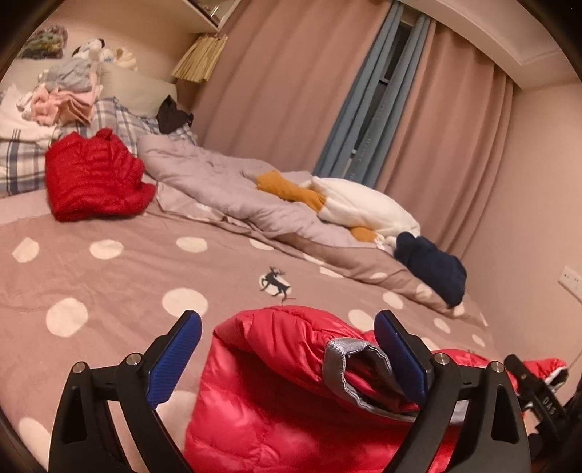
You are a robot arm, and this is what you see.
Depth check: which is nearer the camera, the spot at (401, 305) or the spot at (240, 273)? spot at (240, 273)
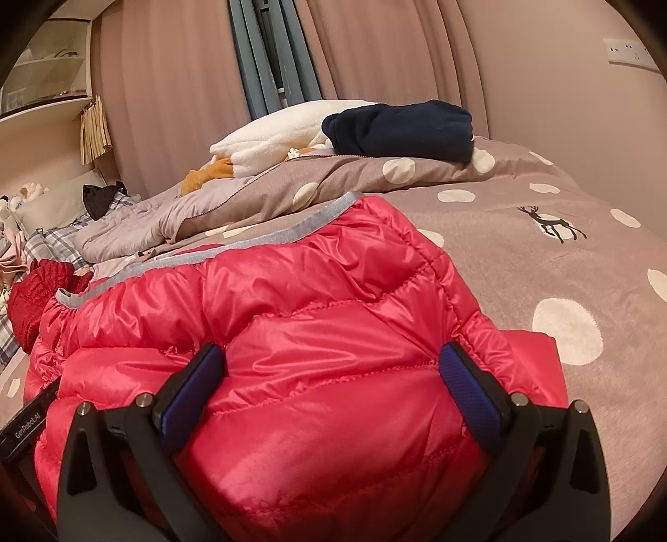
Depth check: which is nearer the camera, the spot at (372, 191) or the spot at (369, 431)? spot at (369, 431)
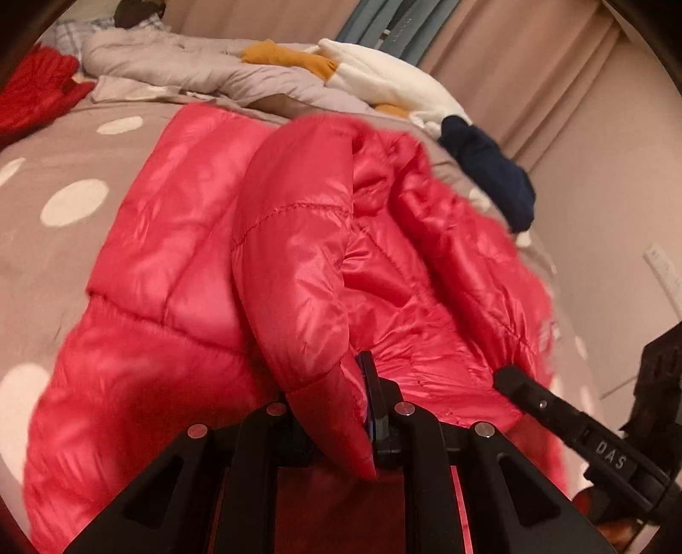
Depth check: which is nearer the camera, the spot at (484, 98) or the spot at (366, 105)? spot at (366, 105)
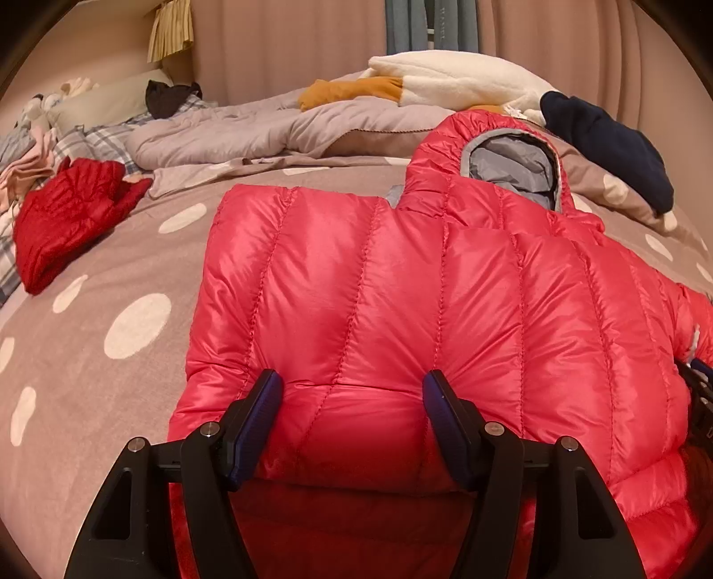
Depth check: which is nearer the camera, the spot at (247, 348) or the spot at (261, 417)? spot at (261, 417)
